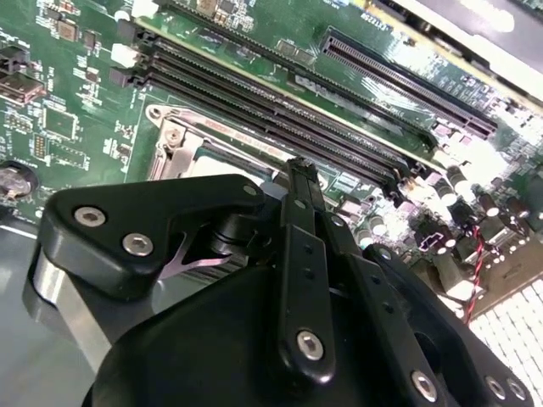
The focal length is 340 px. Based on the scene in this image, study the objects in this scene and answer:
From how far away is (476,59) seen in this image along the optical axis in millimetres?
81

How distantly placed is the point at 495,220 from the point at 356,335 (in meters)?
0.153

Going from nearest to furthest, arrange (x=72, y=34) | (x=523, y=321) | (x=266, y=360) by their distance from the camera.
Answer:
(x=266, y=360), (x=72, y=34), (x=523, y=321)

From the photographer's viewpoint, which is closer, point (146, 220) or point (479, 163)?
point (146, 220)

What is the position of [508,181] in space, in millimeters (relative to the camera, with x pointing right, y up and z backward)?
(129, 11, -180)

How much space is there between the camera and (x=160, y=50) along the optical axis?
146 mm

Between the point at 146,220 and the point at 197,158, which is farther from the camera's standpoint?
the point at 197,158

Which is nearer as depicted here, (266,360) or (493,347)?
(266,360)

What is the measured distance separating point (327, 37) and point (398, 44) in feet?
0.105

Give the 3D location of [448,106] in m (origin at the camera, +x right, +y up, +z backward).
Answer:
(0.078, 0.042, -0.147)

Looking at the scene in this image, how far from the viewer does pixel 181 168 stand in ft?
0.588

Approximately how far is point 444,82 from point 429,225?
0.271ft

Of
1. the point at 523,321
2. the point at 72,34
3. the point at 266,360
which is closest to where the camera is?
the point at 266,360

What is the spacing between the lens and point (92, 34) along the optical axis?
5.74 inches

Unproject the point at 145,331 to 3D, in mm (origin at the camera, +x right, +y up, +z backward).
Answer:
(-23, -23, -60)

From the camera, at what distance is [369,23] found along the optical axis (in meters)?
0.137

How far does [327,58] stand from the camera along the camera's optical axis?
14.6 centimetres

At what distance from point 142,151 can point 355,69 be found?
11.7 cm

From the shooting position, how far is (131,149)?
182mm

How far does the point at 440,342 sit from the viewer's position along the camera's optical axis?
9.3 cm

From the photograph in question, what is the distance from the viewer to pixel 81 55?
15.3 cm

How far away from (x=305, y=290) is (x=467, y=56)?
6.9 cm

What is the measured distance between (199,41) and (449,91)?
11.2cm
